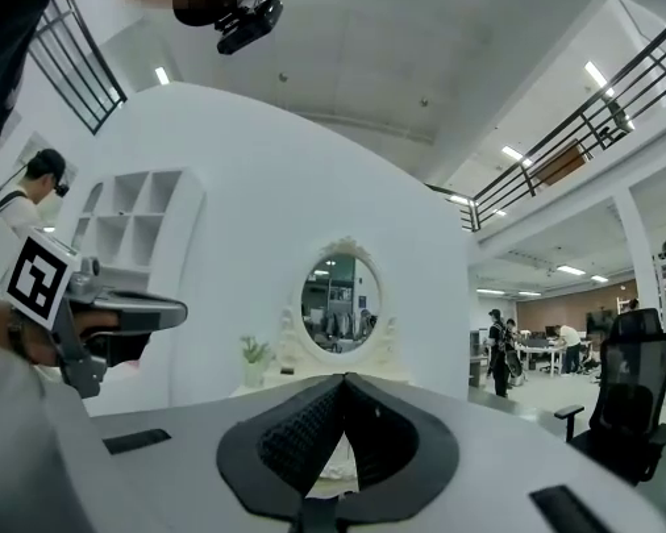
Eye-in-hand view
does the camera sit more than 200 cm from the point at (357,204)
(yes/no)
no
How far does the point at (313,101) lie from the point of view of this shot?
approximately 396.2 cm
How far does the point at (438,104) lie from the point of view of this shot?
approximately 338.3 cm
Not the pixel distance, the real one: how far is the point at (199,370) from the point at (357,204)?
approximately 135.5 cm
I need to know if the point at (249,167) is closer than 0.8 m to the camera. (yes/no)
no
